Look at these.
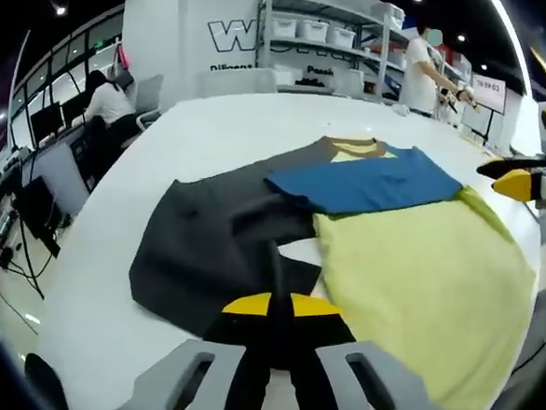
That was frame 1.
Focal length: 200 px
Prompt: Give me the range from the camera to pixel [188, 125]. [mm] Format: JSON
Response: {"answer_mm": 432}

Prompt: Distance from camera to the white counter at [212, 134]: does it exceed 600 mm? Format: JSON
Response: {"answer": false}

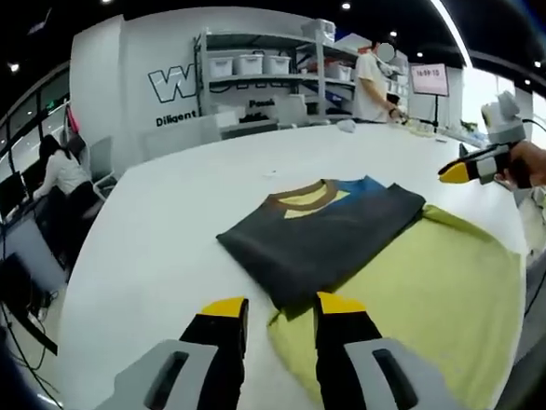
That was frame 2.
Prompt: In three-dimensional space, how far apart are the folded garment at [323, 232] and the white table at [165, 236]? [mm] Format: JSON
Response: {"answer_mm": 240}

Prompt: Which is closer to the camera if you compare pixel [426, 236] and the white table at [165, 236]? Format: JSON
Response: {"answer": "pixel [426, 236]"}

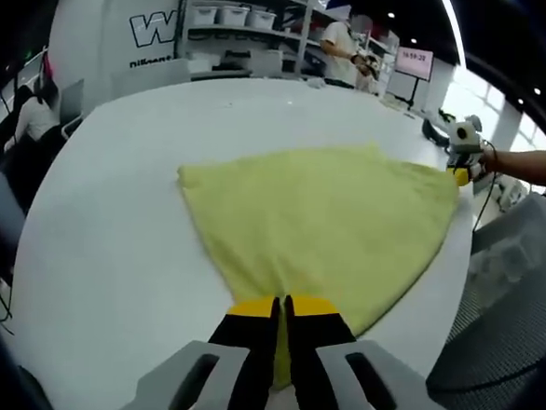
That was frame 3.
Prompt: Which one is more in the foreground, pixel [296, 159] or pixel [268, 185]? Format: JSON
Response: {"answer": "pixel [268, 185]"}

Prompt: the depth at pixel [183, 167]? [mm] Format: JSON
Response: {"answer_mm": 210}

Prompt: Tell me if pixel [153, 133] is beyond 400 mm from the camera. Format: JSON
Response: {"answer": false}

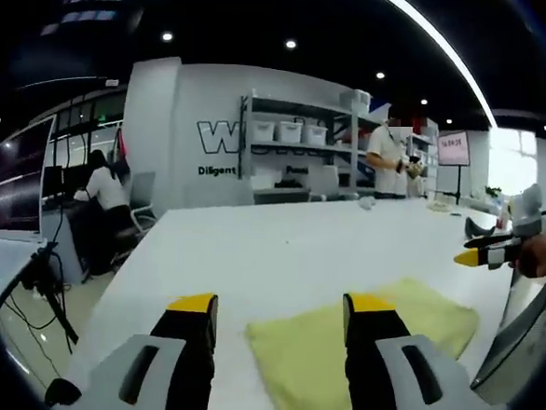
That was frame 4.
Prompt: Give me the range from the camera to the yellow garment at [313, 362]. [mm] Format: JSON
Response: {"answer_mm": 186}

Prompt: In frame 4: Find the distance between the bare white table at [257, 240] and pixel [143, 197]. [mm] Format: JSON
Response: {"answer_mm": 1781}

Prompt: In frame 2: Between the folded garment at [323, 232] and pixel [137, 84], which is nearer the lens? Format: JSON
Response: {"answer": "folded garment at [323, 232]"}

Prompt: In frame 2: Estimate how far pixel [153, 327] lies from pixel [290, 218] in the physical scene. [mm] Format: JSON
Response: {"answer_mm": 232}

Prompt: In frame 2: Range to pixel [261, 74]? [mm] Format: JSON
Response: {"answer_mm": 1831}

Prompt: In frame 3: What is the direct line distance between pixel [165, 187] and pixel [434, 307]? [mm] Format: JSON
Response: {"answer_mm": 303}

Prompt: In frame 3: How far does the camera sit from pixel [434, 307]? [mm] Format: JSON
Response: {"answer_mm": 118}

